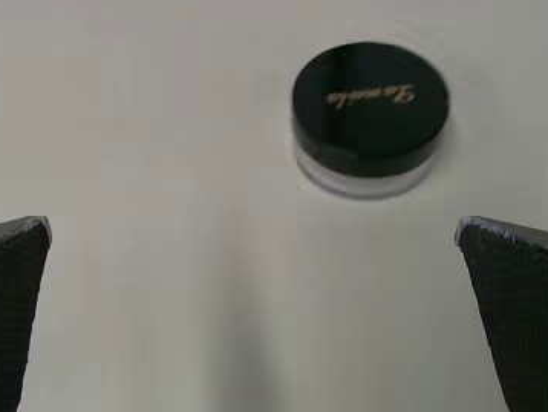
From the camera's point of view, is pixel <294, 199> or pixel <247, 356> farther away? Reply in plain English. Seen from the camera, of pixel <247, 356> and pixel <294, 199> the further one is pixel <294, 199>.
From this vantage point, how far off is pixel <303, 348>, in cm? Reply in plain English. From the lens, pixel <303, 348> is about 19.0 cm away.
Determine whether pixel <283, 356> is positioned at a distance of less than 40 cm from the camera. yep
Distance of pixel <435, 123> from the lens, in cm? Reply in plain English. Seen from the camera, pixel <435, 123> lies at a depth of 20.5 cm.
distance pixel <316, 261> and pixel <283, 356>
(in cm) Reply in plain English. In the real scene, pixel <316, 261> and pixel <283, 356> are separated by 3.5 cm, point to point.
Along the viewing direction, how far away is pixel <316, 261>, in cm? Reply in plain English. Judging by eye, pixel <316, 261> is 20.7 cm from the camera.
